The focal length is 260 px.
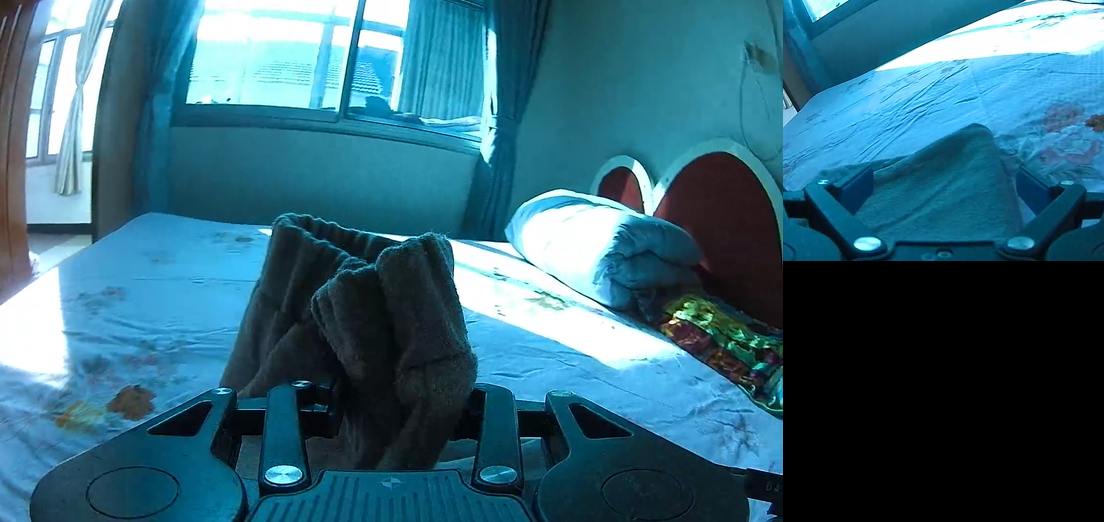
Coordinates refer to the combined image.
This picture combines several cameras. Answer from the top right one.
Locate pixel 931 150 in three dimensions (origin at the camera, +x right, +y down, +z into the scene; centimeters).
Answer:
(-1.3, 2.3, 29.8)

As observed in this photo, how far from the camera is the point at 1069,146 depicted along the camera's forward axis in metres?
0.242

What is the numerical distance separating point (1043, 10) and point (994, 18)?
0.279 metres

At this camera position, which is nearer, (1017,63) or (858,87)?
(1017,63)

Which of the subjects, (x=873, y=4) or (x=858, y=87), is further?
(x=873, y=4)

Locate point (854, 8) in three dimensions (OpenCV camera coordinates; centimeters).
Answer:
(-62.8, -84.2, 158.6)

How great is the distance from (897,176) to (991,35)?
629 mm

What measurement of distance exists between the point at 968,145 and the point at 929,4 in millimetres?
1555

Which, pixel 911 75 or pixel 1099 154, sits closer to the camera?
pixel 1099 154

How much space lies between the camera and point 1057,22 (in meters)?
0.610

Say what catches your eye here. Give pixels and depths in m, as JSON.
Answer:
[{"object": "pants", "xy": [945, 185], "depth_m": 0.258}]

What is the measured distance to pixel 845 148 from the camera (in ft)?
1.688

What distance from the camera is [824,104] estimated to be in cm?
109.7

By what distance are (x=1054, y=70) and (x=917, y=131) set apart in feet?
0.820

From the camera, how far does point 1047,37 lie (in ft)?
1.759

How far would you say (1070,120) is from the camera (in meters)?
0.272

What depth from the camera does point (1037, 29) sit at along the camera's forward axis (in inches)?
24.40

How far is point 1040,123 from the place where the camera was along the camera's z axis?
29.6cm
